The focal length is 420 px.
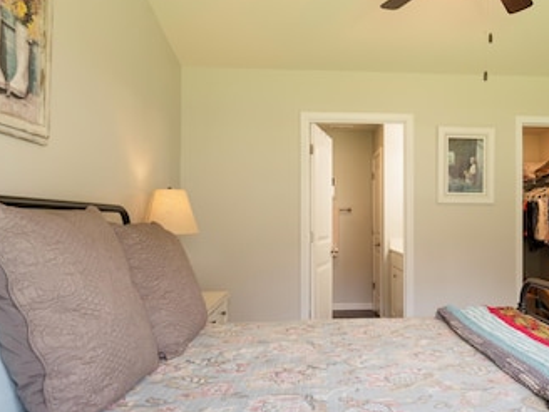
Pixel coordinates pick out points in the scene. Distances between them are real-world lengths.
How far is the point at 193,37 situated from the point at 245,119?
26.6 inches

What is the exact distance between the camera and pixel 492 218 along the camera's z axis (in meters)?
3.23

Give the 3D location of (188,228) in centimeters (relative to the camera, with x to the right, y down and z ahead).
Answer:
(-50, 15, 276)

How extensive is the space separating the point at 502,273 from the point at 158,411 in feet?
9.96

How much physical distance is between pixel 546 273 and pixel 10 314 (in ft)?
15.0

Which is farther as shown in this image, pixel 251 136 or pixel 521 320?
pixel 251 136

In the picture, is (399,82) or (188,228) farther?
(399,82)

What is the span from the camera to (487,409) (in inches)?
36.3

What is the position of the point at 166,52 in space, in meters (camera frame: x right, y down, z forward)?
(-0.71, -1.07, 3.24)

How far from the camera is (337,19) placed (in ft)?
9.38

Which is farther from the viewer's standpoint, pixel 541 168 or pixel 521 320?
pixel 541 168

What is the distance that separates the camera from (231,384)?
1.26 meters

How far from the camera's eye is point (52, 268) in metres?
1.12

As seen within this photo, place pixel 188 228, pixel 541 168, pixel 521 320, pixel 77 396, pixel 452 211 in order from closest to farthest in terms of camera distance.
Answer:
pixel 77 396 → pixel 521 320 → pixel 188 228 → pixel 452 211 → pixel 541 168

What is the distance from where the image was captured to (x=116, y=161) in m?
2.46

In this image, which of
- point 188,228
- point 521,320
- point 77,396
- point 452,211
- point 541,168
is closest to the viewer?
point 77,396

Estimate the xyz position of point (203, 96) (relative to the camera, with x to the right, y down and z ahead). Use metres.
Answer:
(-0.51, -0.86, 3.56)

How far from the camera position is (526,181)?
4.21 meters

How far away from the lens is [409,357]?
4.58ft

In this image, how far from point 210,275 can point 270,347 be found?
1927 millimetres

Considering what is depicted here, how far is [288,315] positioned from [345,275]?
2.30 metres

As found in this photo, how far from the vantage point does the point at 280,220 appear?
11.3ft

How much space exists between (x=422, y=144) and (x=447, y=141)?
21 cm
